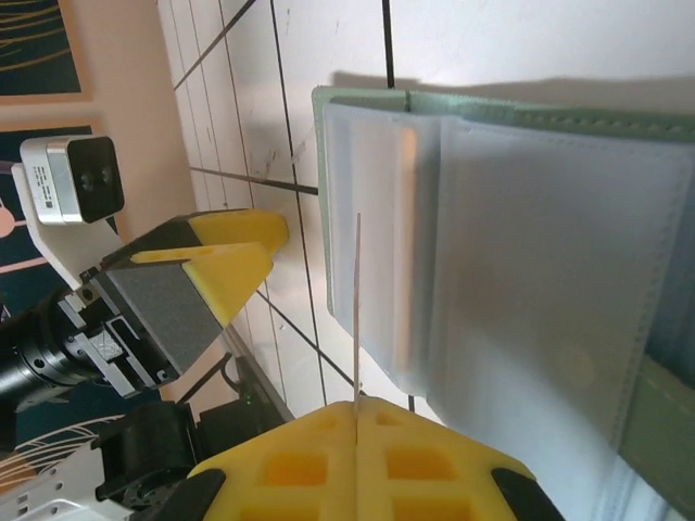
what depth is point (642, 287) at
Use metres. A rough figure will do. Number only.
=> 0.07
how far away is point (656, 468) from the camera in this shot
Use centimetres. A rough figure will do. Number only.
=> 7
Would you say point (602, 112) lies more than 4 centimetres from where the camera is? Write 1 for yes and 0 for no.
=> 1
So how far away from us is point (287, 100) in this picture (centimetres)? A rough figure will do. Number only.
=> 22
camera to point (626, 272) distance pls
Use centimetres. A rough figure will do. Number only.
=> 7
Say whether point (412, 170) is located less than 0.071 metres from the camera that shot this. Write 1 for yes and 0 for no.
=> 0
